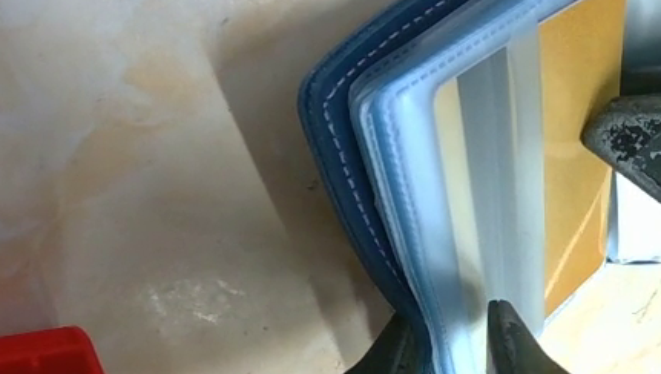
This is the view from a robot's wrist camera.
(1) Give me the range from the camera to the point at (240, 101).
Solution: 11.7 cm
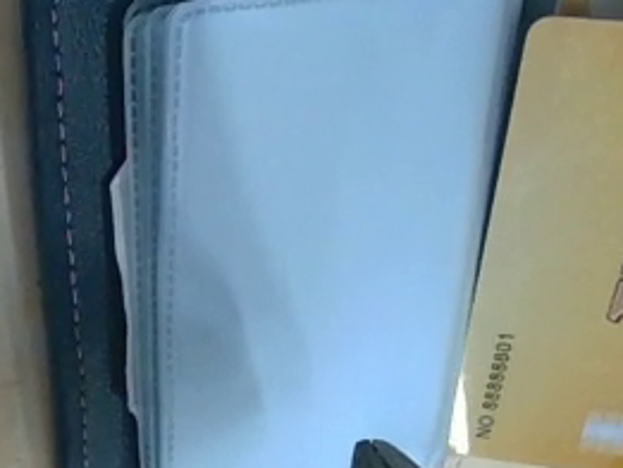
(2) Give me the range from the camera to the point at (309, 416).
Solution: 16.7 cm
